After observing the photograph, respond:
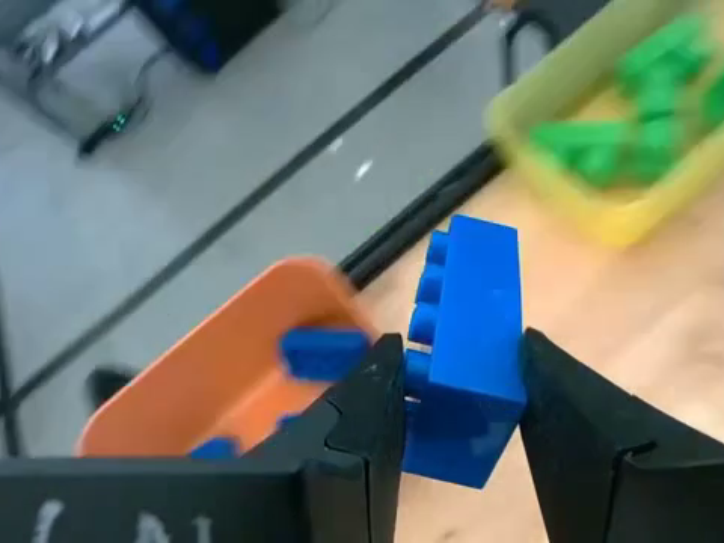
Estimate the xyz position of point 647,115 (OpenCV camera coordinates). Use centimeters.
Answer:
(19.5, -10.7, 31.4)

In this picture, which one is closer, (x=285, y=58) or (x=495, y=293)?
(x=495, y=293)

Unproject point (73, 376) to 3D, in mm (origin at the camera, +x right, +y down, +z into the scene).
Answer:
(-946, 347, 1704)

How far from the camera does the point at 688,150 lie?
1.005 ft

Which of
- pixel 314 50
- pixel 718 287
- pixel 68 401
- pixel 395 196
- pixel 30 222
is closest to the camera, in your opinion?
pixel 718 287

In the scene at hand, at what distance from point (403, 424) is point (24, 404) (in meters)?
2.04

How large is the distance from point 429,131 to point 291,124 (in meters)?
0.55

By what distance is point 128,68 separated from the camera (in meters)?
2.40

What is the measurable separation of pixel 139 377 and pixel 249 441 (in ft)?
0.30

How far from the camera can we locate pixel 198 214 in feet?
5.93

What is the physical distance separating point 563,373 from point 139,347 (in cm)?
173.9

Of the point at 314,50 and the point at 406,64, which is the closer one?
the point at 406,64

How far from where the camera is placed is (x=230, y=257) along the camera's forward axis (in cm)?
165.2

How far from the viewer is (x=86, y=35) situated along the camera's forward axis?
226.6cm

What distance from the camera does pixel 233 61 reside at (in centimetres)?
214.1

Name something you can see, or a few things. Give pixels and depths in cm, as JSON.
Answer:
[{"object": "blue studded plastic brick", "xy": [465, 350], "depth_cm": 9.8}, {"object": "orange rectangular bin", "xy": [214, 379], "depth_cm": 35.0}]

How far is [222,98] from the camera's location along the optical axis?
205.3 centimetres

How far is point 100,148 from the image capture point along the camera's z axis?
2249mm
